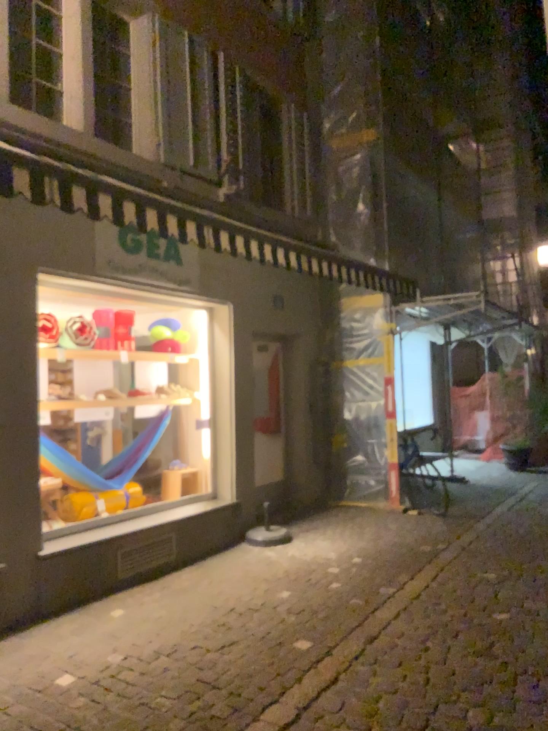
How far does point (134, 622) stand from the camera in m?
4.08

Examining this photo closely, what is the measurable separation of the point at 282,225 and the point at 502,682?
3333mm

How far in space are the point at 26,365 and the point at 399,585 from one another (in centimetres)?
319

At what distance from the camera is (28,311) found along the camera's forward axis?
430 cm

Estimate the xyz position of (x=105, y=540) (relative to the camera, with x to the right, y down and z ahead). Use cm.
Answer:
(-128, 139, 470)

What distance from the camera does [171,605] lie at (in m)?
4.38

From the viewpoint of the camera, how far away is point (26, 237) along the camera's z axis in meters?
4.35

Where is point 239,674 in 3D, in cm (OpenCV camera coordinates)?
(-18, 174, 338)

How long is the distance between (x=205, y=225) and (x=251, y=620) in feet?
8.62

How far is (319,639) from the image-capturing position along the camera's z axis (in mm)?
3799

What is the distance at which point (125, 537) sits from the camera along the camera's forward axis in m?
4.84

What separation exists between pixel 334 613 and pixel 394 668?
0.81 metres

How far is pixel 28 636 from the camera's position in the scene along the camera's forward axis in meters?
3.88

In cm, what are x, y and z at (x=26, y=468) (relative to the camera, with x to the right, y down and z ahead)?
(-170, 76, 423)

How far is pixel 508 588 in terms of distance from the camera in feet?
14.7

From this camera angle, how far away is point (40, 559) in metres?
4.24
